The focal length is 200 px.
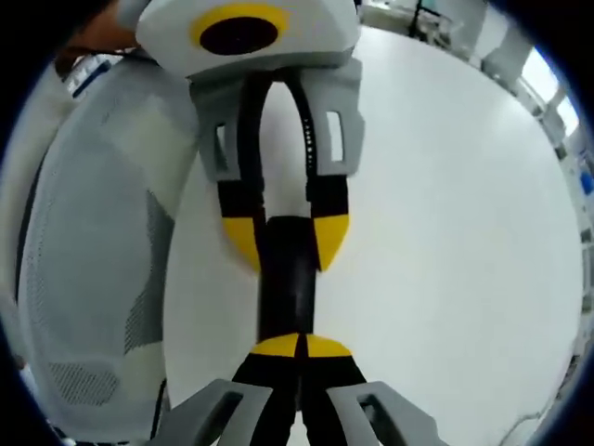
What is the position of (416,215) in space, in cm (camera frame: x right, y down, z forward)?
(10.3, -2.0, 14.9)

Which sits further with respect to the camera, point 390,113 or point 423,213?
point 390,113

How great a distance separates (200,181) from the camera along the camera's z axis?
0.173m

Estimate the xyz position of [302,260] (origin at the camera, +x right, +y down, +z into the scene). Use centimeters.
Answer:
(0.3, 1.6, 13.6)

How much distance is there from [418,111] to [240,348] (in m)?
0.324

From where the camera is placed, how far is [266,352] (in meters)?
0.078

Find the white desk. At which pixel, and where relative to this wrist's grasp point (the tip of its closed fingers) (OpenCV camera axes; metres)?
(445, 232), offset (0.123, -0.060, 0.015)

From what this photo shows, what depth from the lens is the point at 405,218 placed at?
0.489ft

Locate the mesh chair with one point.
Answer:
(88,279)

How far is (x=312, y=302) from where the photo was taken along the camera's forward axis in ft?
0.436

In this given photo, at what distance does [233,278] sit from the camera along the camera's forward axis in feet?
0.485

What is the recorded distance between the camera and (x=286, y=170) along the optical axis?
168mm

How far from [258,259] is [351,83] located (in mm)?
122

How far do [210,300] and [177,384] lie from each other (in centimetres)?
10.7

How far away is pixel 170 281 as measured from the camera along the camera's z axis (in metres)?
0.151

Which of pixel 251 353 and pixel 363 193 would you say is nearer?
pixel 251 353

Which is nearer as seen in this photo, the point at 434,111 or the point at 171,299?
the point at 171,299

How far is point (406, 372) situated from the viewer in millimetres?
118

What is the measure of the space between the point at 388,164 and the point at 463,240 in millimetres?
105
